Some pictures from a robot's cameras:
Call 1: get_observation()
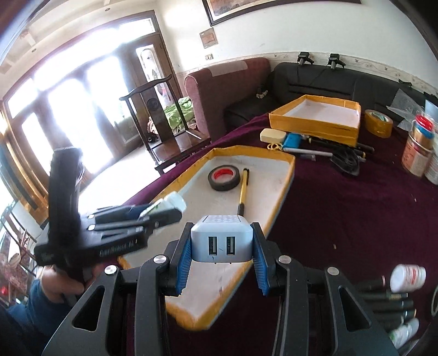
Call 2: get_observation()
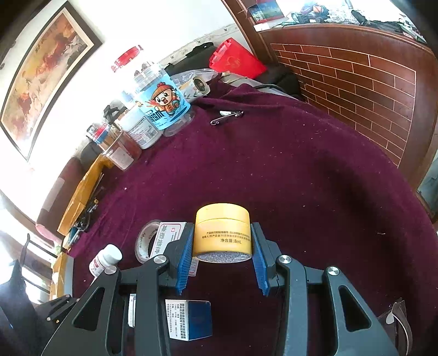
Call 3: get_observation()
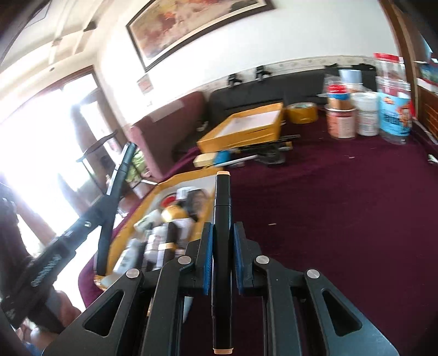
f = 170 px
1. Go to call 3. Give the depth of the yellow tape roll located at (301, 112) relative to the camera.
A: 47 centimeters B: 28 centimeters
A: 47 centimeters
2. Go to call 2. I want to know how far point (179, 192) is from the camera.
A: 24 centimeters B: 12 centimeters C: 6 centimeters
A: 24 centimeters
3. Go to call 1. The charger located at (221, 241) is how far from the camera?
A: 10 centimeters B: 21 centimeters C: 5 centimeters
A: 10 centimeters
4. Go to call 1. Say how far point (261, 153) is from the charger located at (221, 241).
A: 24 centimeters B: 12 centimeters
A: 24 centimeters
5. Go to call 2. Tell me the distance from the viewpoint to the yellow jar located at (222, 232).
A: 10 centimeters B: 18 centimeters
A: 10 centimeters
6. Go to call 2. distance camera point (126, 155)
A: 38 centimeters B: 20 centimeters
A: 38 centimeters
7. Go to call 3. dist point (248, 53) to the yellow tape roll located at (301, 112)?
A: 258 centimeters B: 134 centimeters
B: 134 centimeters
